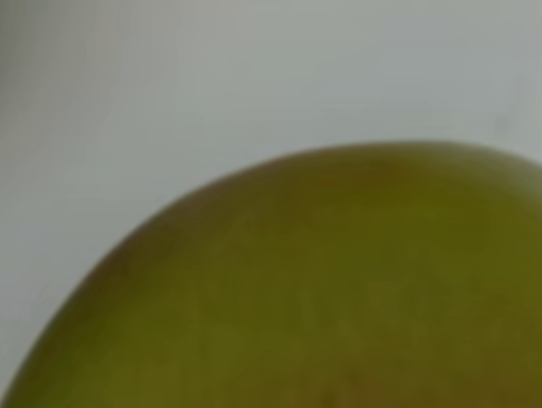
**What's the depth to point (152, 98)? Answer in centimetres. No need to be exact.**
Approx. 22 centimetres.

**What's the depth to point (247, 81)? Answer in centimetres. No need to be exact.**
Approx. 22 centimetres.

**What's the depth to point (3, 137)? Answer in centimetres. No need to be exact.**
Approx. 22 centimetres.

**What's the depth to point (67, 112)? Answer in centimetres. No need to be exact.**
Approx. 22 centimetres.

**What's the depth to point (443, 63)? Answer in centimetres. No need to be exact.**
Approx. 22 centimetres.

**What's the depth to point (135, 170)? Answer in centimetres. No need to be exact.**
Approx. 22 centimetres.

